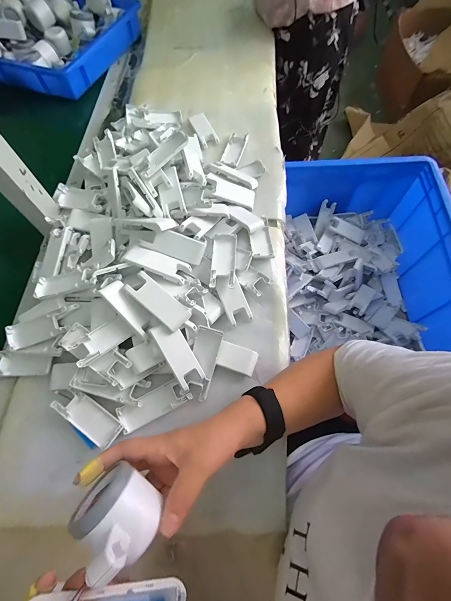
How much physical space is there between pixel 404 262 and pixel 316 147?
0.589 metres

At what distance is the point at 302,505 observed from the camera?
0.977 ft

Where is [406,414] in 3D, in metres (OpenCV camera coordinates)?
(0.148, 0.093, 0.238)

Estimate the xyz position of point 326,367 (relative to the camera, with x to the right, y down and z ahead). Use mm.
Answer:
(126, 84, 363)

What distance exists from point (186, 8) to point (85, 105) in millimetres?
424

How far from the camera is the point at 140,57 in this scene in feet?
2.506

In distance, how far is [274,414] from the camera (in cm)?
32.5

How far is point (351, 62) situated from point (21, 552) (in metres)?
2.193

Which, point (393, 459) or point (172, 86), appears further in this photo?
point (172, 86)

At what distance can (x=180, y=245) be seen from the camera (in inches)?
18.49

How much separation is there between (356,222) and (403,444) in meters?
0.657

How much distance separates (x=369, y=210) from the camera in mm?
796

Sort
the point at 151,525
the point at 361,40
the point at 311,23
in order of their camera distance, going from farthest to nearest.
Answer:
the point at 361,40 > the point at 311,23 > the point at 151,525

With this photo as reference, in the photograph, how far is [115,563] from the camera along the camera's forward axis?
190mm

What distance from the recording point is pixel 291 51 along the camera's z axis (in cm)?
80.4

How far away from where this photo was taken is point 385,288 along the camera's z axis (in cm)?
75.0

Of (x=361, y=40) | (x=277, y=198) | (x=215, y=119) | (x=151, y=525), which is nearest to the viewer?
(x=151, y=525)

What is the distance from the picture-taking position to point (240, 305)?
18.51 inches

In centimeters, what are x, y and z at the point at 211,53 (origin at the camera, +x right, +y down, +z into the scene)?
(-3.5, -62.9, 74.3)

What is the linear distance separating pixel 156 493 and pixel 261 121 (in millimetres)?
720

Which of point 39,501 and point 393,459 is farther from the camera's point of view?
point 39,501

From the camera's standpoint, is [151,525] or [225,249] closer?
[151,525]

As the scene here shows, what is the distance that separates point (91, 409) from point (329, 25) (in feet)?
3.363
